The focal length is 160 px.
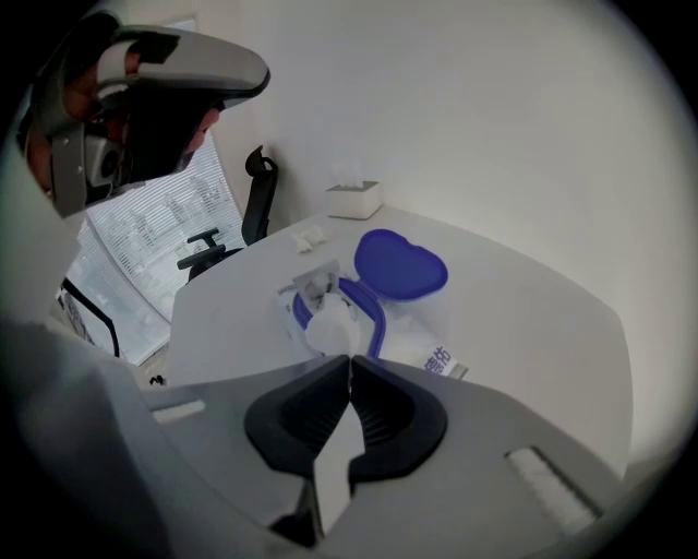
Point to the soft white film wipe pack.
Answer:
(434, 356)

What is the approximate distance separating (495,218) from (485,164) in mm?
111

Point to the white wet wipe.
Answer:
[329, 326]

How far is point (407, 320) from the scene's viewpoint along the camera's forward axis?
14.6 cm

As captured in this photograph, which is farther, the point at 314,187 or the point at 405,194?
the point at 314,187

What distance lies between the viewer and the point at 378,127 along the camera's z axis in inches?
12.88

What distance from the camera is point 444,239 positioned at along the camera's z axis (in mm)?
309

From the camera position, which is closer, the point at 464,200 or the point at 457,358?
the point at 457,358

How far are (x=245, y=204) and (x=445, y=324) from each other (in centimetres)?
135.8

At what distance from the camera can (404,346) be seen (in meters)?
0.131

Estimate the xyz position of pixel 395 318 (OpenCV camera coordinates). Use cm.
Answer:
(3.9, 4.0, 14.6)

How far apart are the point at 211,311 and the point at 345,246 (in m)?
0.261

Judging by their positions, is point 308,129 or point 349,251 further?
point 308,129

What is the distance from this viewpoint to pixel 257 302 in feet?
0.719

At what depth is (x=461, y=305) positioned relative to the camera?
189 mm

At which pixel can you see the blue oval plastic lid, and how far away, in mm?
(401, 264), 173 mm

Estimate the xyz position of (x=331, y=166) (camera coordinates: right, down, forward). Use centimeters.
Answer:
(-8.0, -39.0, 52.6)

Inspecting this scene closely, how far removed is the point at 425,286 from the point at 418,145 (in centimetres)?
34.2

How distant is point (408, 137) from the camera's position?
0.298 metres

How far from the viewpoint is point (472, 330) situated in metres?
0.160
